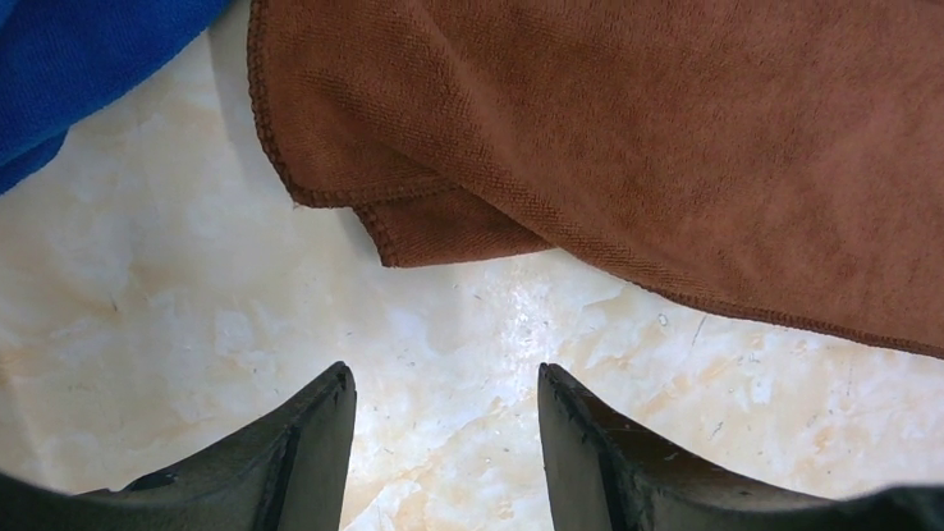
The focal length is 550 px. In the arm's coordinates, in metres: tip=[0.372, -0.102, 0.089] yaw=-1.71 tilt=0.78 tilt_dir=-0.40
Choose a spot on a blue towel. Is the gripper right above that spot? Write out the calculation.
Blue towel: pixel (12, 67)
Where the gripper would land: (400, 333)
Error right in the picture ≈ -0.111 m
Error up in the picture ≈ 0.082 m
Picture right, in the arm's axes = (cos(yaw), sin(yaw)) = (cos(-1.71), sin(-1.71)) = (-0.139, -0.990)
Picture up, in the arm's axes = (-sin(yaw), cos(yaw)) = (0.990, -0.139)
Move = error right * picture right + error up * picture up = -0.111 * (-0.139, -0.990) + 0.082 * (0.990, -0.139) = (0.097, 0.098) m
New position = tip + move = (0.372, -0.102) + (0.097, 0.098) = (0.469, -0.004) m
Distance to move = sqrt(0.097^2 + 0.098^2) = 0.138 m
Lined up (within 0.02 m)? 0.138 >= 0.02, so no
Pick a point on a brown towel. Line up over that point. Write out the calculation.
Brown towel: pixel (724, 143)
Where the gripper would land: (400, 333)
Error right in the picture ≈ 0.140 m
Error up in the picture ≈ 0.077 m
Picture right, in the arm's axes = (cos(yaw), sin(yaw)) = (cos(-1.71), sin(-1.71)) = (-0.139, -0.990)
Picture up, in the arm's axes = (-sin(yaw), cos(yaw)) = (0.990, -0.139)
Move = error right * picture right + error up * picture up = 0.140 * (-0.139, -0.990) + 0.077 * (0.990, -0.139) = (0.057, -0.149) m
New position = tip + move = (0.372, -0.102) + (0.057, -0.149) = (0.429, -0.251) m
Distance to move = sqrt(0.057^2 + (-0.149)^2) = 0.160 m
Lined up to begin with (within 0.02 m)? 0.160 >= 0.02, so no
